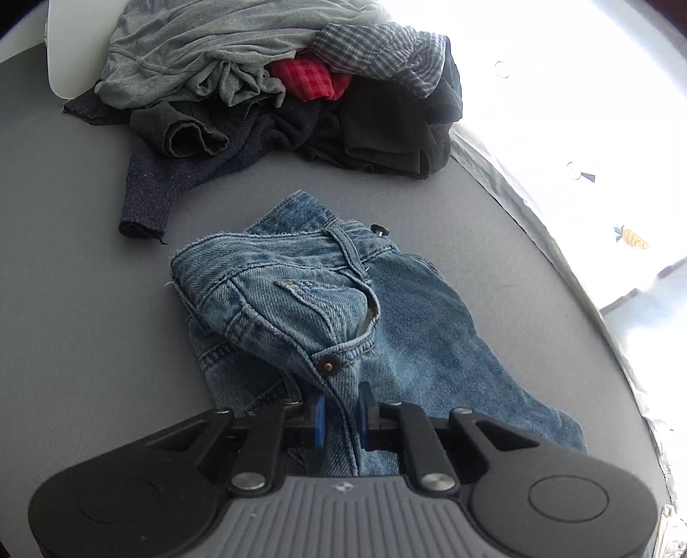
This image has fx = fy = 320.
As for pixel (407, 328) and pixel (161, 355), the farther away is pixel (407, 328).
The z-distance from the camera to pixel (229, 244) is 0.16 metres.
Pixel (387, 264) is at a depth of 0.23 metres.
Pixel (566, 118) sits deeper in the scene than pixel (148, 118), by 0.11 metres.
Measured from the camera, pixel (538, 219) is 0.43 metres away.
